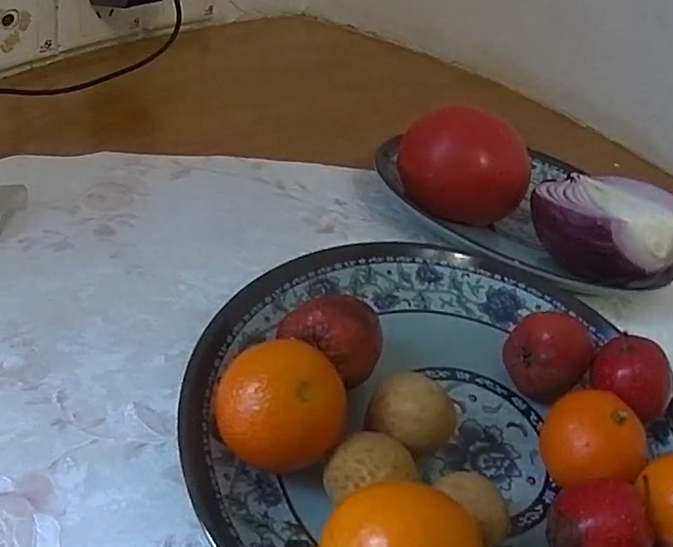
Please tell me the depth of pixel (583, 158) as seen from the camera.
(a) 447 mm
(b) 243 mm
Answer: (a) 447 mm
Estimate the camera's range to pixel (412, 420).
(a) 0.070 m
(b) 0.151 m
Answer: (b) 0.151 m
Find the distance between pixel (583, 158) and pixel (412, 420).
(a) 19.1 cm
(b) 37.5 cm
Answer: (b) 37.5 cm
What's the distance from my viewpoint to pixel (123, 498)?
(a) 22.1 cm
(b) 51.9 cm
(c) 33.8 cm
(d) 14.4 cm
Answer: (d) 14.4 cm
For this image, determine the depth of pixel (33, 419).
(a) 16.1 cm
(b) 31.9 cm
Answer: (a) 16.1 cm
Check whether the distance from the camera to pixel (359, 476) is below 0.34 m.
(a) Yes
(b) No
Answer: (a) Yes
